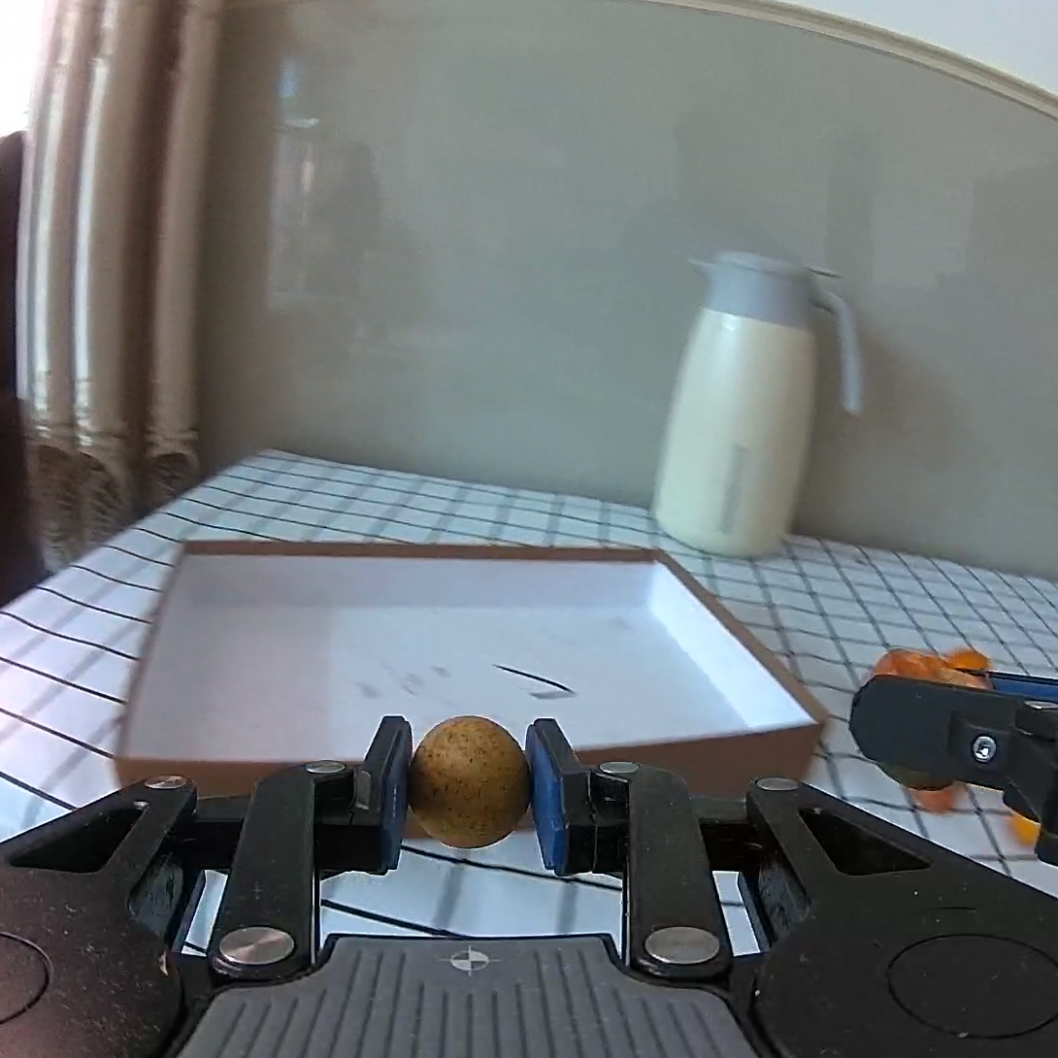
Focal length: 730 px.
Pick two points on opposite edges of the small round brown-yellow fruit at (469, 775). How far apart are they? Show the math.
Real span ~ 2.5 cm
Edges: (469, 716), (469, 847)
Span in pixels = 847 - 716 = 131 px
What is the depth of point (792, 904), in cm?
6.9
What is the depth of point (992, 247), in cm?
57.4
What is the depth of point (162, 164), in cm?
62.9
